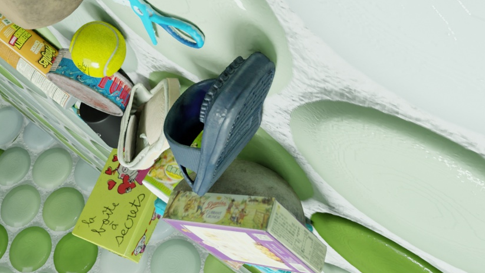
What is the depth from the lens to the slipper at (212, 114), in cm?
52.8
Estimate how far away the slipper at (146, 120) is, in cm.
73.1
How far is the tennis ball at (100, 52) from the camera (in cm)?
63.5
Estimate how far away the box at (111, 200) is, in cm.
100.3
